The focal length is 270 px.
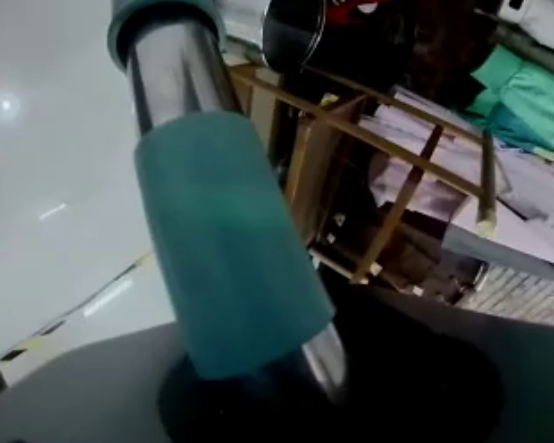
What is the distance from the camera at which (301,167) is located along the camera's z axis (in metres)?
0.471

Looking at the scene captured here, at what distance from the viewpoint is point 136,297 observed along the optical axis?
3.270 feet

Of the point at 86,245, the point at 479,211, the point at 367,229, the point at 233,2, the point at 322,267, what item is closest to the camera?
the point at 479,211

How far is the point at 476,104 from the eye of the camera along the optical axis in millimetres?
551

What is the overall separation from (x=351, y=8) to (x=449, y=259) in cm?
79.0

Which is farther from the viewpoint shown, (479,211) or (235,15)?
(235,15)

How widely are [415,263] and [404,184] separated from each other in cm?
51.7

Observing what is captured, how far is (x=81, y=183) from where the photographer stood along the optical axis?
0.596m

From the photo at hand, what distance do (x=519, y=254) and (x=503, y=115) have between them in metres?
0.382

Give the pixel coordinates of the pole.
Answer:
(192, 142)

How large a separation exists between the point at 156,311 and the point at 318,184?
34.92 inches

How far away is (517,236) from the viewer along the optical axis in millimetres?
534

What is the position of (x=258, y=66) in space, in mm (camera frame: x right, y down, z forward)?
(-55, -358, 569)

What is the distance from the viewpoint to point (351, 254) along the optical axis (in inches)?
36.64

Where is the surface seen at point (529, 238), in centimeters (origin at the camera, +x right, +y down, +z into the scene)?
(62.6, 8.3, 51.8)

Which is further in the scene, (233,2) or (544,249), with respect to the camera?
(544,249)

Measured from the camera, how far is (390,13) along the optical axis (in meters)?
0.640

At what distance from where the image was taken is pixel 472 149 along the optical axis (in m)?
0.632
